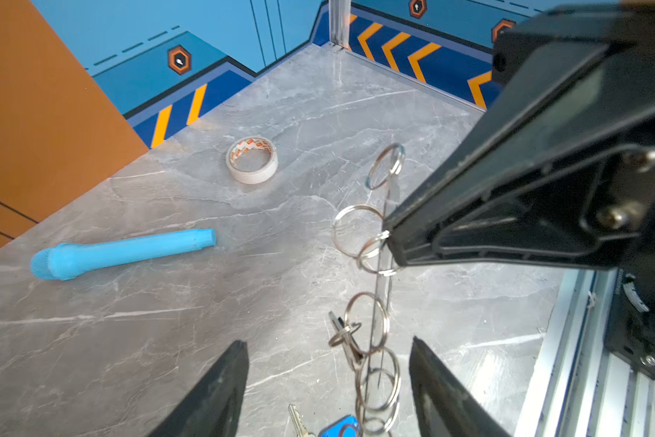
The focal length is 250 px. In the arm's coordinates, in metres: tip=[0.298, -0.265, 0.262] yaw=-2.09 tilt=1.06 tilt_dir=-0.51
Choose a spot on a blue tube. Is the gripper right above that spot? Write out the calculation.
Blue tube: pixel (63, 262)
Going straight down, the gripper lands at: (330, 379)
Error right in the image ~ -0.360 m
Error up in the image ~ 0.127 m
Image right, in the arm's axes = (cos(yaw), sin(yaw)) = (cos(-2.09), sin(-2.09)) = (-0.496, -0.868)
Image up, in the arm's axes = (-sin(yaw), cos(yaw)) = (0.868, -0.496)
Move = error right * image right + error up * image up = -0.360 * (-0.496, -0.868) + 0.127 * (0.868, -0.496) = (0.289, 0.249) m
New position = tip + move = (0.298, -0.265) + (0.289, 0.249) = (0.587, -0.016) m
Distance to move = sqrt(0.289**2 + 0.249**2) = 0.381 m
Lined up (within 0.02 m)? 0.381 >= 0.02, so no
